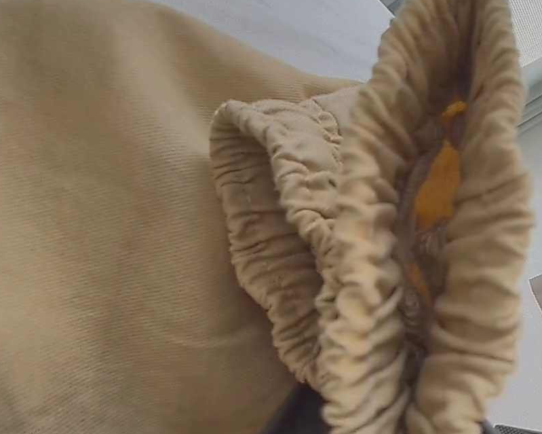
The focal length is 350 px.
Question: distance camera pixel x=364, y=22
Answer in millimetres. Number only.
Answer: 694

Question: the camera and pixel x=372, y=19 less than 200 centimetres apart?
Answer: yes

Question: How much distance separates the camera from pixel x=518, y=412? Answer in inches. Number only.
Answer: 14.8

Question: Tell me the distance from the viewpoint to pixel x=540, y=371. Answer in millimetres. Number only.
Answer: 519

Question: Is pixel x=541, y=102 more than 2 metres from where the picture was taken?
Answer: no

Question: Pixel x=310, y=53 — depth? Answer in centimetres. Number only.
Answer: 40.8

